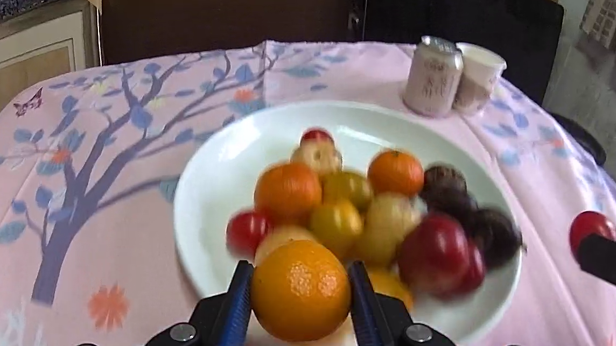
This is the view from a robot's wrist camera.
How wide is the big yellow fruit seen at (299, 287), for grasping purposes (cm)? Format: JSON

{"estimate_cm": 3.3}

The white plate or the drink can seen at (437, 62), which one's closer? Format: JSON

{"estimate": "white plate"}

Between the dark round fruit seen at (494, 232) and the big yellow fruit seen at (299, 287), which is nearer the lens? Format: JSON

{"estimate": "big yellow fruit"}

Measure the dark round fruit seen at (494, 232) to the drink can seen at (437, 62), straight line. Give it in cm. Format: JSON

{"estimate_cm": 23.6}

